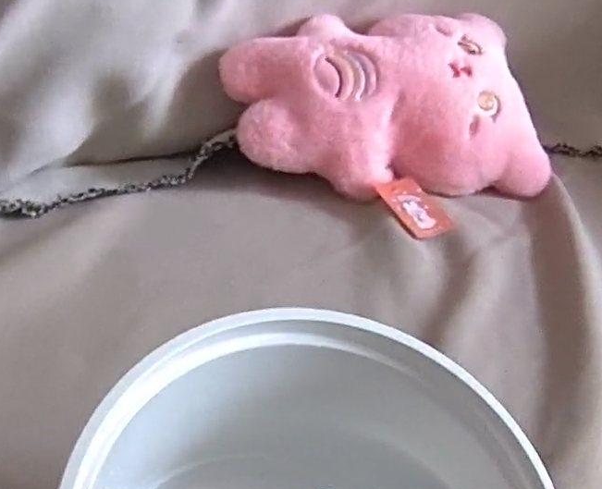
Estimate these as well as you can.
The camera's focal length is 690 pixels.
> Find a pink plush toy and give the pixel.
[391, 108]
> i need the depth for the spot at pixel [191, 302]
15.0 inches
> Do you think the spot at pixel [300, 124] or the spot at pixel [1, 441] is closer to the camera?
the spot at pixel [1, 441]
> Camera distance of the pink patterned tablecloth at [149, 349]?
I can't see the pink patterned tablecloth here.
